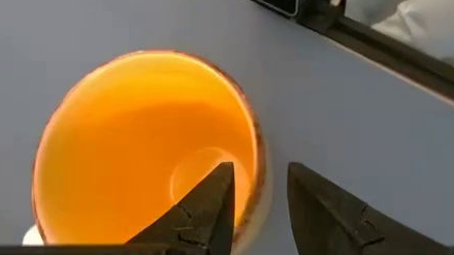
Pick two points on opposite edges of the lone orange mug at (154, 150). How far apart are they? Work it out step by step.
Real span ≈ 8.8 cm
Edge pixels: (39, 143), (267, 157)
Apparent span = √((267 - 39)² + (157 - 143)²) = 228 px
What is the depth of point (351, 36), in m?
0.225
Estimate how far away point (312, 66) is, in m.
0.227
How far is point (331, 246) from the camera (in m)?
0.071
